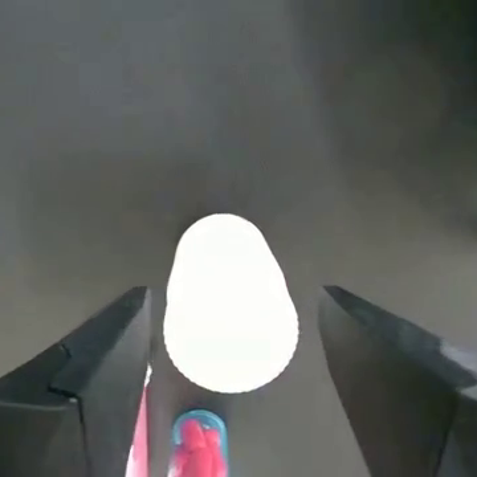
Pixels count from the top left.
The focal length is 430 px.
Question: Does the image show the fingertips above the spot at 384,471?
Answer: Yes

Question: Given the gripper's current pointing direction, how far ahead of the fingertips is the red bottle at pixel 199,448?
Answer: Around 1.0 inches

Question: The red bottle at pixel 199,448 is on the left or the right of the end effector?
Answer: Left

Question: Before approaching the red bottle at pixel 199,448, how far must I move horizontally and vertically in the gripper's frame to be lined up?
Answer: Left 0.5 inches / down 2.9 inches

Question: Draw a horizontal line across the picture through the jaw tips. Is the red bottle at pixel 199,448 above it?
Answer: No

